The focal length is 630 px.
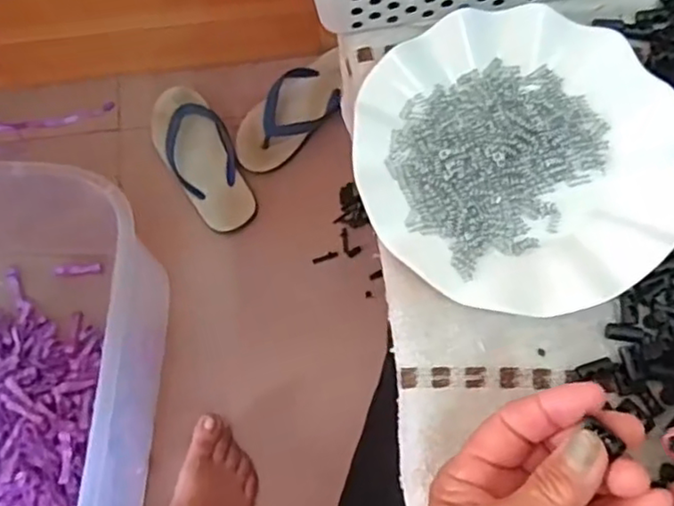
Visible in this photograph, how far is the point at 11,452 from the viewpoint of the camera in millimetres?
776

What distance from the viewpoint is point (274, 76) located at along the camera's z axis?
3.136 ft

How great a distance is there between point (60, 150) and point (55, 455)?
1.388 ft

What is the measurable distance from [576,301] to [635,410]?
6.4 cm

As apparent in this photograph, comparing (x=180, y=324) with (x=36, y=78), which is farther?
(x=36, y=78)

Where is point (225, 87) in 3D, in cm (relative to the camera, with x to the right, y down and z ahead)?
(-16.8, -25.0, 95.6)

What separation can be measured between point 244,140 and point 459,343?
629 millimetres

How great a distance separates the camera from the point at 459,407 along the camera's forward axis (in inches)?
13.27

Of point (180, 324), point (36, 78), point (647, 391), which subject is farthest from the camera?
point (36, 78)

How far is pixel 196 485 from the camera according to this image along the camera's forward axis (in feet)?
2.475

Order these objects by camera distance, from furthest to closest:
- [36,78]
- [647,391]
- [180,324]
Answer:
[36,78] > [180,324] > [647,391]

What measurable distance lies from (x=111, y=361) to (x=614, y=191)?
476mm

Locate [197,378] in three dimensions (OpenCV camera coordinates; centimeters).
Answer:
(-18.5, 16.6, 85.2)

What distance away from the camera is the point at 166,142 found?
0.902 metres

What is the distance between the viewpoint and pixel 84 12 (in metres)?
0.836

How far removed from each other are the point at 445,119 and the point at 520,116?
0.145 feet

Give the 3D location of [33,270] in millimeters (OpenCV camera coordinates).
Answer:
(-414, 23, 880)

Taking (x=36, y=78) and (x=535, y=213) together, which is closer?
(x=535, y=213)

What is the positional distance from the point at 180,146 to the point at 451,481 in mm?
712

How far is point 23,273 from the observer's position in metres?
0.878

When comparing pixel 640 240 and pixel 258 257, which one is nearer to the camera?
pixel 640 240

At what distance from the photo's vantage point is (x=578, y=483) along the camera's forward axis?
259 mm

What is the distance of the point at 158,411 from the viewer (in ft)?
2.701
